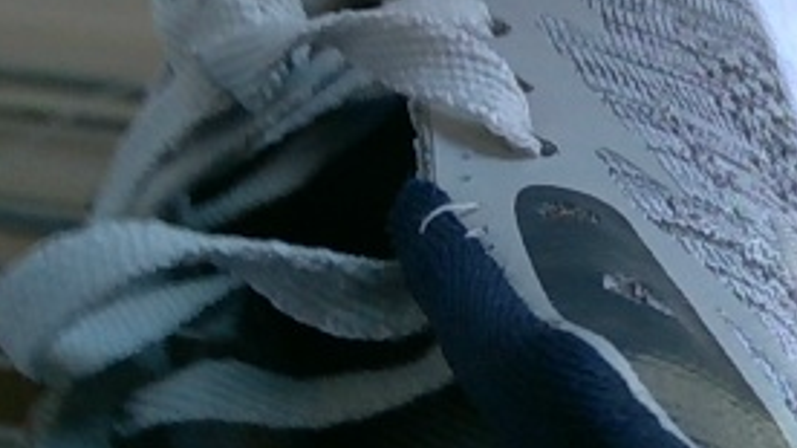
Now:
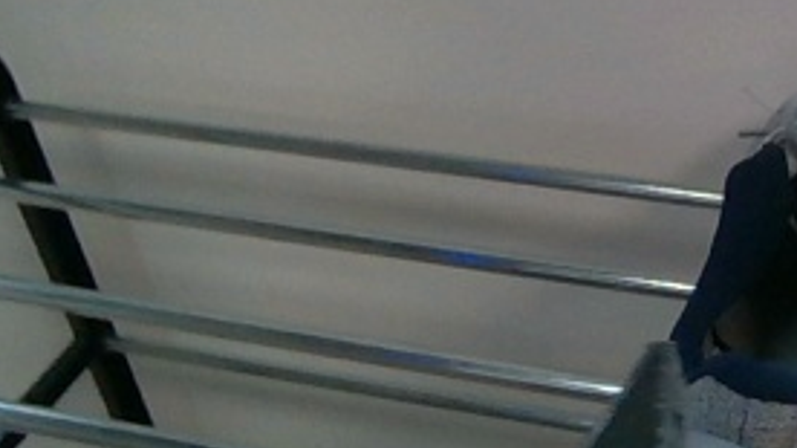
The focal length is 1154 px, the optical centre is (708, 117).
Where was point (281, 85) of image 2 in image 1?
out of view
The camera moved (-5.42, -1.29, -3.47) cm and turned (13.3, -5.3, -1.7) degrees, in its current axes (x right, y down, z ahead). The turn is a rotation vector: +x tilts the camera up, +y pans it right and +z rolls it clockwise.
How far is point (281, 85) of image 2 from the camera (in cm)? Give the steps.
Match in image 1: out of view, so can't triangulate
Depth ~ 59.5 cm
